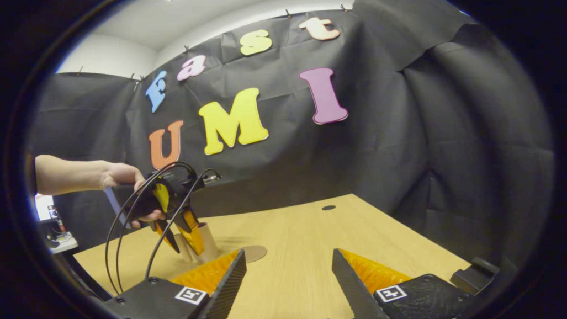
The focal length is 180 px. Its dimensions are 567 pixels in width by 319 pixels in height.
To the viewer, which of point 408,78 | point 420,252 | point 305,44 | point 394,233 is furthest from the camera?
point 305,44

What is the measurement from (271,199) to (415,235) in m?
0.642

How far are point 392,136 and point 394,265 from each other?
2.125ft

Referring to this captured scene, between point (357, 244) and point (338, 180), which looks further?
point (338, 180)

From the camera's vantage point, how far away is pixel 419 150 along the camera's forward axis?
63.8cm

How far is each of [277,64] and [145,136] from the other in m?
1.070

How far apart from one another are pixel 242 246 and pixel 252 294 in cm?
22.3

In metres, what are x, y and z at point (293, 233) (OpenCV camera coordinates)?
(0.027, 0.233, 0.458)

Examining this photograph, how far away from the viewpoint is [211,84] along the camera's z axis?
2.987 feet

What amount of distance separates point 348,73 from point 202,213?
110.1cm

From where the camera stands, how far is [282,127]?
2.554 ft

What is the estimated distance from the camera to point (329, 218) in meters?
0.515

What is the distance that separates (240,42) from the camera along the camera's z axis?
0.898 m

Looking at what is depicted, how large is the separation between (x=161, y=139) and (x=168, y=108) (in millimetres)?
248

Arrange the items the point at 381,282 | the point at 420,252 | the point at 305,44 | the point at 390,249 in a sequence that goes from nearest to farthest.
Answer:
the point at 381,282 → the point at 420,252 → the point at 390,249 → the point at 305,44

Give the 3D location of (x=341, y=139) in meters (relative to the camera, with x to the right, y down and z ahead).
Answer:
(0.246, -0.098, 0.734)

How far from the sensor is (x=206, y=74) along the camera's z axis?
0.930 meters

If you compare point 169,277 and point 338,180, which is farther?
point 338,180

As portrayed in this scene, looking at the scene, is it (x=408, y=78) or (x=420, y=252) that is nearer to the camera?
(x=420, y=252)

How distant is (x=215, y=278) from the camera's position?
86 mm

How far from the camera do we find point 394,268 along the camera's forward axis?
0.617ft

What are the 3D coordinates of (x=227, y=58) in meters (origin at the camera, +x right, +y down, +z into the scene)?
(-0.350, -0.723, 0.912)

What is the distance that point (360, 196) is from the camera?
0.728 metres
